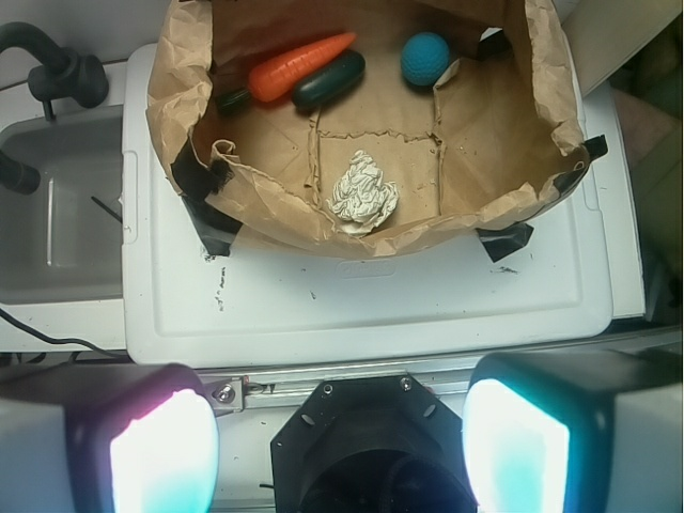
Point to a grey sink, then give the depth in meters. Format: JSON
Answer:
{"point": [58, 214], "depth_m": 0.361}
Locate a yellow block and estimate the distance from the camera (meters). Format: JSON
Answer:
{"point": null, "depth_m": null}
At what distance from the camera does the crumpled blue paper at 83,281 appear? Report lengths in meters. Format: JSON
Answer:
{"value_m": null}
